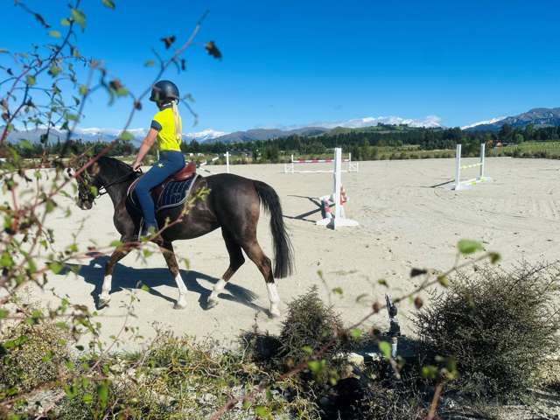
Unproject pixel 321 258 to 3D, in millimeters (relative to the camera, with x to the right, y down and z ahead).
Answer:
(664, 776, 6684)

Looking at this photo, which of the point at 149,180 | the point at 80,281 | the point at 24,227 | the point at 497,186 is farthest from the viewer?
the point at 497,186

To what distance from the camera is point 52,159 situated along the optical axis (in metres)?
1.46

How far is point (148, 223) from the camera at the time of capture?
4586 mm

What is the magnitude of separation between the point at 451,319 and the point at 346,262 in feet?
11.3

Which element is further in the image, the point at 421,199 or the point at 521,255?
the point at 421,199

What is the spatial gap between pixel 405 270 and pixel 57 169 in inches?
209

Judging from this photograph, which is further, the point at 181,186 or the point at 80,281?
the point at 80,281

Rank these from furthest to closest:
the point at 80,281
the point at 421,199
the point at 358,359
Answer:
1. the point at 421,199
2. the point at 80,281
3. the point at 358,359

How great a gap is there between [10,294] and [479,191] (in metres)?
14.3

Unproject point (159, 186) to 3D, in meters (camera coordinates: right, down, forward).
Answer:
(-1.35, -0.26, 4.70)

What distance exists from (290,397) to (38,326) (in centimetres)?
211

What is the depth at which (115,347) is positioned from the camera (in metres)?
3.77

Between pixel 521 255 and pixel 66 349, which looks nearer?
pixel 66 349

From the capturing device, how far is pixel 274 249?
191 inches

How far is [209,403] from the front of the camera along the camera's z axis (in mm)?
2738

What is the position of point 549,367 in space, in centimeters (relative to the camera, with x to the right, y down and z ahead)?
(200, 117, 310)

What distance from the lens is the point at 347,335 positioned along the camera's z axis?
1.27m

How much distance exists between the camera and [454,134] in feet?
253

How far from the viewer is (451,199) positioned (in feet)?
39.5

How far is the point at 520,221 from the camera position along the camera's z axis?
880 cm

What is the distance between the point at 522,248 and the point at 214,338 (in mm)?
5400

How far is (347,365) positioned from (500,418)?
3.34 ft
